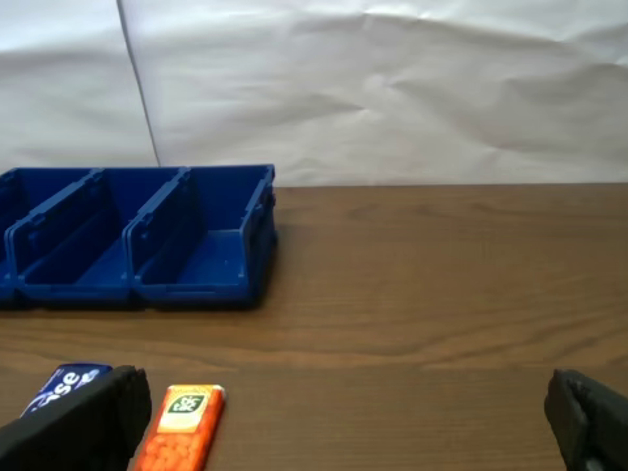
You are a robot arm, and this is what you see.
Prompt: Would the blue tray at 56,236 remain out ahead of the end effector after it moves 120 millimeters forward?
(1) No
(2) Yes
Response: (2)

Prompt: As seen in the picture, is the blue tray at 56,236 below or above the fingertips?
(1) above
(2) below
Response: (1)

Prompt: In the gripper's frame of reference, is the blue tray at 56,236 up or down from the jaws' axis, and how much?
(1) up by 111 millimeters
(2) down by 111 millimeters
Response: (2)

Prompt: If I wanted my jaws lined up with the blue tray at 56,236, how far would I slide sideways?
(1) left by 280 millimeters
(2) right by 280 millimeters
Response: (1)

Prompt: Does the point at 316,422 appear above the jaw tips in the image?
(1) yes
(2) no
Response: (2)

